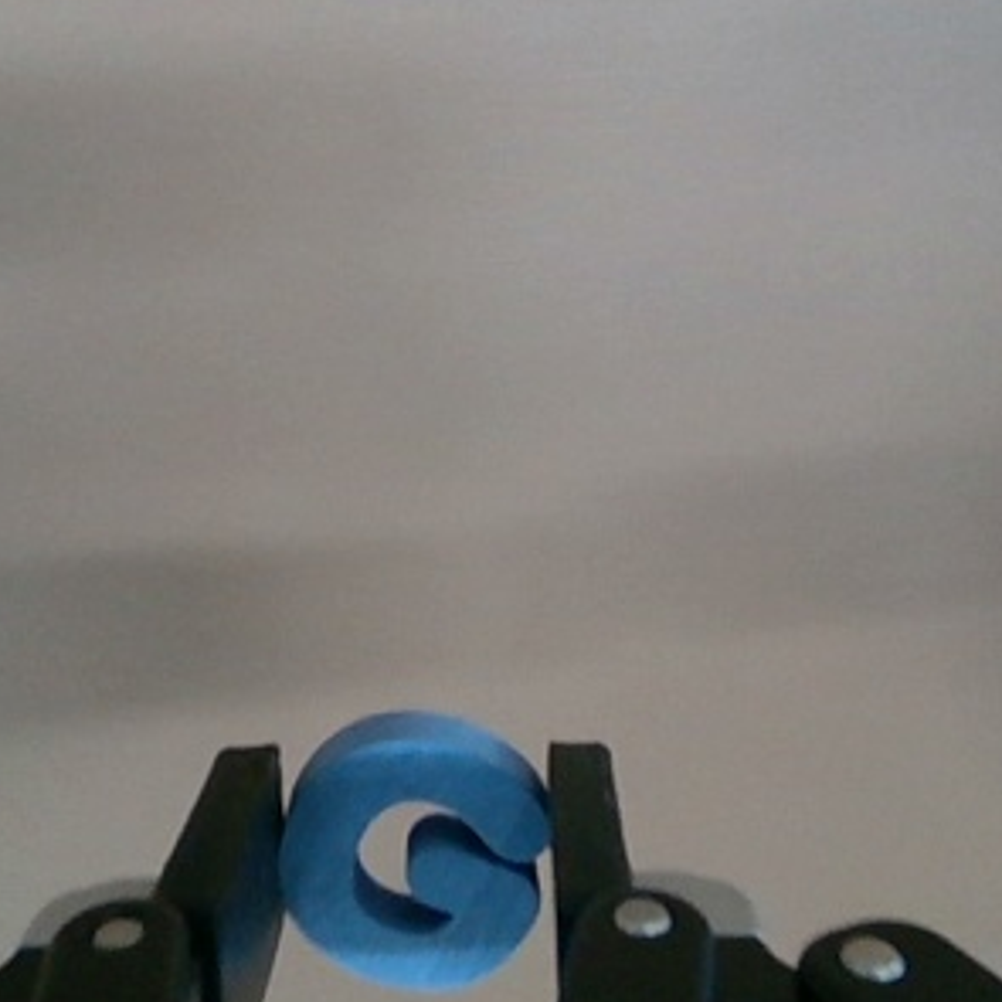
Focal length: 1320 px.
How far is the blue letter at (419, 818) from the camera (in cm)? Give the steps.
Physical span ≈ 3.3 cm
Endpoints: (392, 987), (437, 716)
Span in pixels = √((437 − 392)² + (987 − 716)²) = 275 px
Depth = focal length × physical span / span in pixels = 1320 × 3.3 / 275 = 15.8 cm
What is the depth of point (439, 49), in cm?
22.4
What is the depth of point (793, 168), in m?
0.236
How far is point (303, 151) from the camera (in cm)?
22.5
